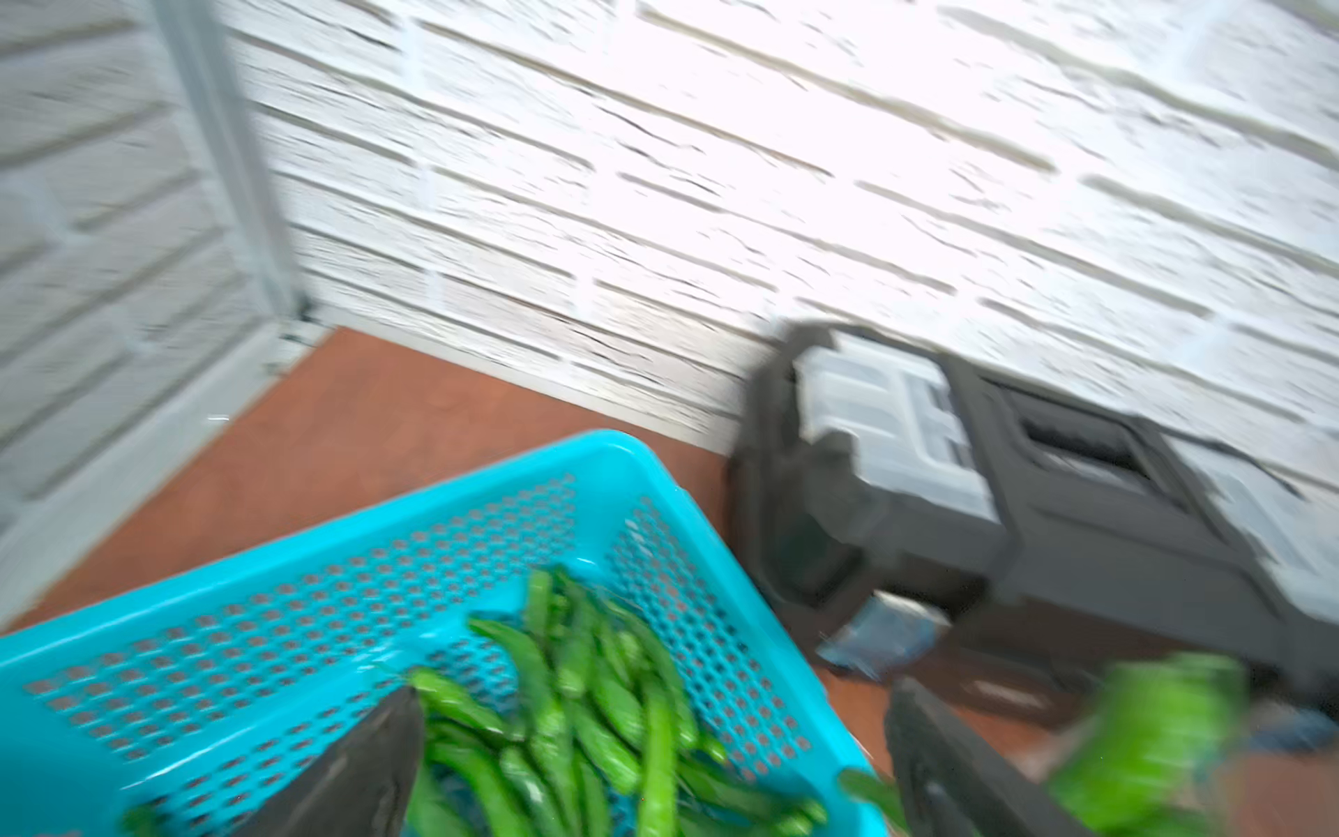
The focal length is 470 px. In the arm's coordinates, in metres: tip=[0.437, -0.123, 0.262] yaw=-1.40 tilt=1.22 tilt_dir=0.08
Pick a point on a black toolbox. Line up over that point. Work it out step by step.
Black toolbox: pixel (1090, 538)
Where the gripper would land: (562, 815)
Error right in the picture ≈ 0.267 m
Error up in the picture ≈ 0.108 m
Picture right, in the arm's axes = (cos(yaw), sin(yaw)) = (cos(-1.40), sin(-1.40)) = (0.170, -0.985)
Picture up, in the arm's axes = (-sin(yaw), cos(yaw)) = (0.985, 0.170)
Move = error right * picture right + error up * picture up = 0.267 * (0.170, -0.985) + 0.108 * (0.985, 0.170) = (0.152, -0.245) m
New position = tip + move = (0.437, -0.123) + (0.152, -0.245) = (0.589, -0.368) m
Distance to move = sqrt(0.152^2 + (-0.245)^2) = 0.288 m
Lined up already (within 0.02 m)? 0.288 >= 0.02, so no
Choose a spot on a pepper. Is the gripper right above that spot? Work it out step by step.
Pepper: pixel (532, 669)
Where the gripper would land: (562, 815)
Error right in the picture ≈ -0.028 m
Error up in the picture ≈ 0.068 m
Picture right, in the arm's axes = (cos(yaw), sin(yaw)) = (cos(-1.40), sin(-1.40)) = (0.170, -0.985)
Picture up, in the arm's axes = (-sin(yaw), cos(yaw)) = (0.985, 0.170)
Move = error right * picture right + error up * picture up = -0.028 * (0.170, -0.985) + 0.068 * (0.985, 0.170) = (0.062, 0.039) m
New position = tip + move = (0.437, -0.123) + (0.062, 0.039) = (0.499, -0.084) m
Distance to move = sqrt(0.062^2 + 0.039^2) = 0.073 m
Lined up (within 0.02 m)? 0.073 >= 0.02, so no
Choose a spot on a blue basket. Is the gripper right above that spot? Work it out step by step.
Blue basket: pixel (174, 699)
Where the gripper would land: (562, 815)
Error right in the picture ≈ -0.202 m
Error up in the picture ≈ 0.040 m
Picture right, in the arm's axes = (cos(yaw), sin(yaw)) = (cos(-1.40), sin(-1.40)) = (0.170, -0.985)
Picture up, in the arm's axes = (-sin(yaw), cos(yaw)) = (0.985, 0.170)
Move = error right * picture right + error up * picture up = -0.202 * (0.170, -0.985) + 0.040 * (0.985, 0.170) = (0.005, 0.206) m
New position = tip + move = (0.437, -0.123) + (0.005, 0.206) = (0.442, 0.083) m
Distance to move = sqrt(0.005^2 + 0.206^2) = 0.206 m
Lined up (within 0.02 m)? 0.206 >= 0.02, so no
